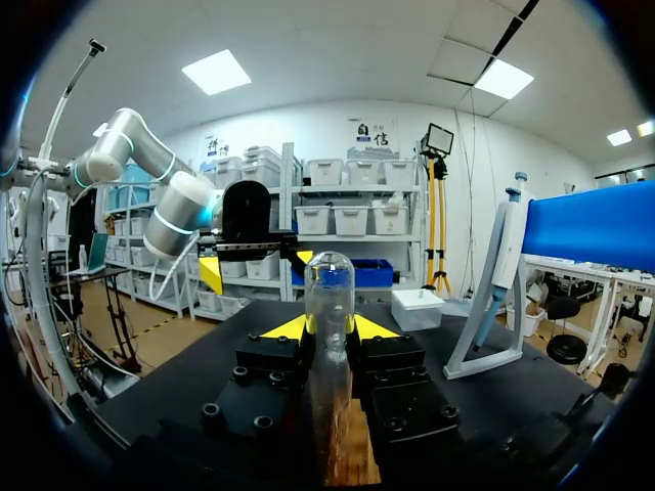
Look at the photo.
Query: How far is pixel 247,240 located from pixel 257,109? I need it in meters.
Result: 2.884
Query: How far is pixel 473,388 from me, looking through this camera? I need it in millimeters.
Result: 207
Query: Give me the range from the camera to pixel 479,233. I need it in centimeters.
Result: 216.9
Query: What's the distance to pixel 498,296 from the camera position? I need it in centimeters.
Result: 19.1
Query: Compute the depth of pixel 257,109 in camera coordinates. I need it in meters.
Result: 2.400
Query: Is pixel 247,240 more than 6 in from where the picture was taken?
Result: Yes.
